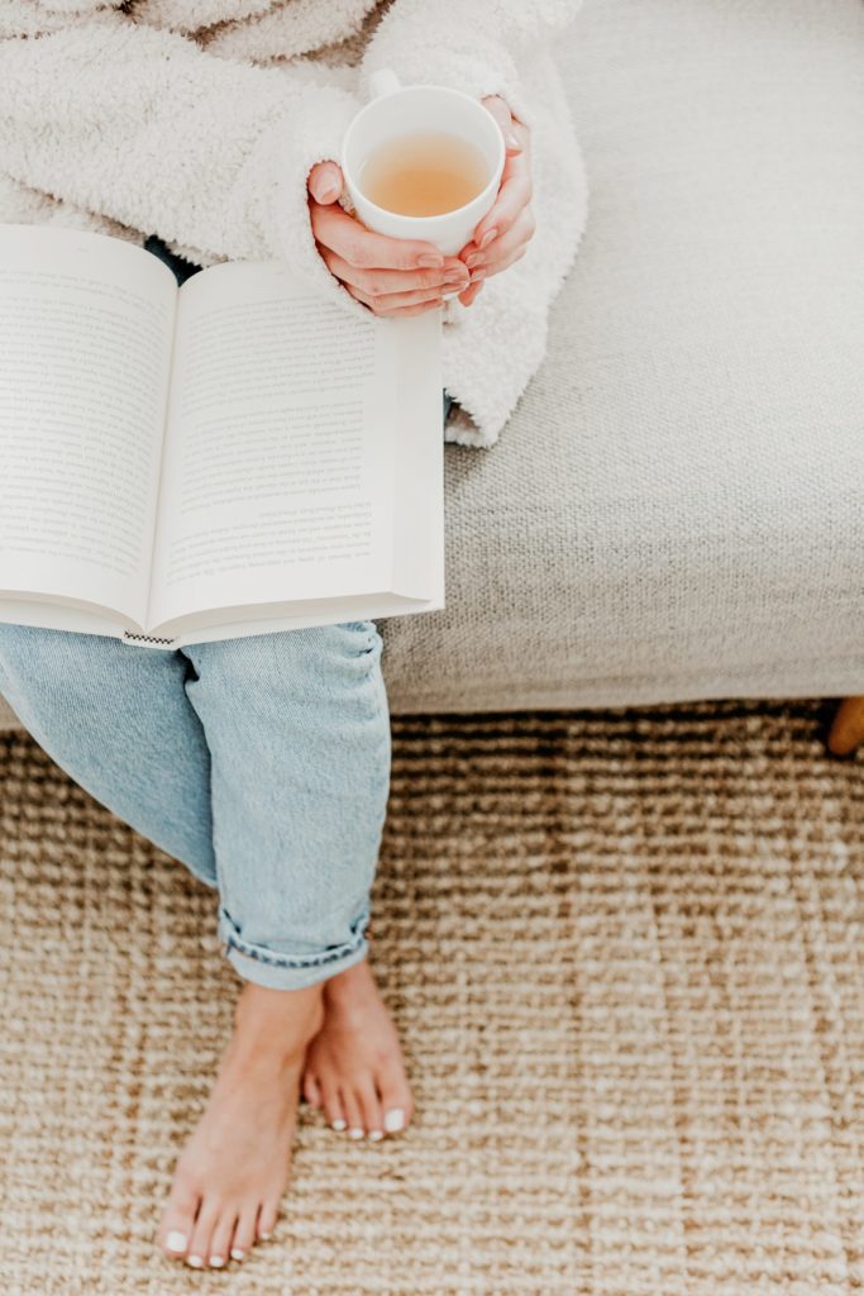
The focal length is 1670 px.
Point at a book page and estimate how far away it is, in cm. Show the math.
Position in the image: (273, 446)
Endpoints: (261, 604), (286, 265)
Apparent span = sqrt((286 - 261)^2 + (604 - 265)^2) = 340 px
Physical span: about 20.0 cm
Depth = focal length * physical span / apparent span = 1670 * 20.0 / 340 = 98.2 cm
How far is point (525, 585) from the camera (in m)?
1.05
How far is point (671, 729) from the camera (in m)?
1.37
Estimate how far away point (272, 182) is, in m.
0.97
